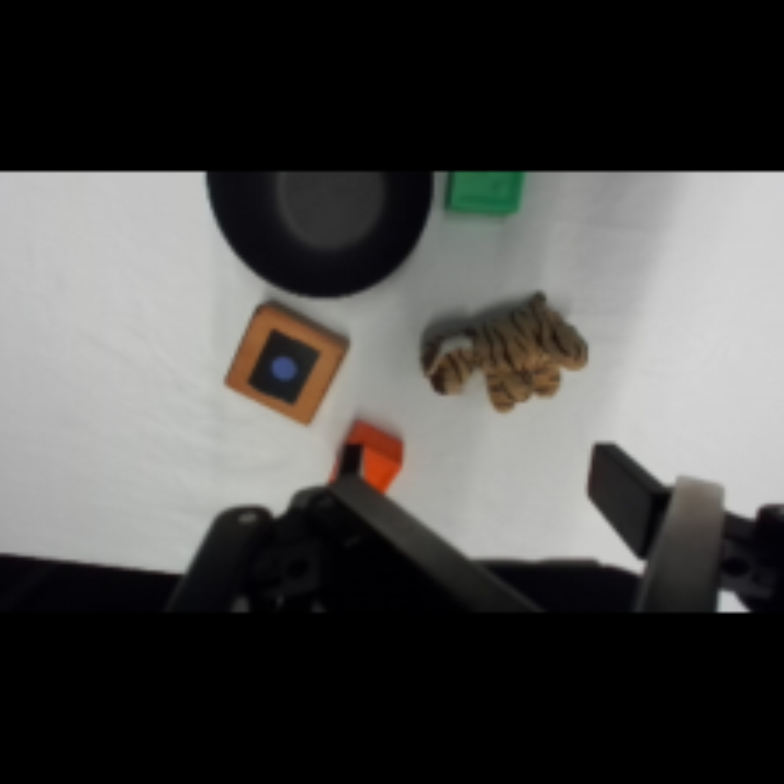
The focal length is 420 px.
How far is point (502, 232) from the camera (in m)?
0.388
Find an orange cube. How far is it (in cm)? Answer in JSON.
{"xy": [372, 460], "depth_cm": 41.4}
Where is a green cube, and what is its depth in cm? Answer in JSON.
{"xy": [484, 190], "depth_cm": 33.3}
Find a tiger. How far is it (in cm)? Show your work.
Location: (509, 351)
Endpoints: (436, 391), (575, 333)
Size in pixels = √((575 - 436)² + (391 - 333)²) = 151 px
True size ≈ 12.5 cm
Distance = focal length × true size / size in pixels = 420 × 12.5 / 151 = 34.8 cm
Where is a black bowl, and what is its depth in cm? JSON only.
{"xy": [320, 229], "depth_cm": 39.1}
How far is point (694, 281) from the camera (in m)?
0.396
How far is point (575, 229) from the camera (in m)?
0.385
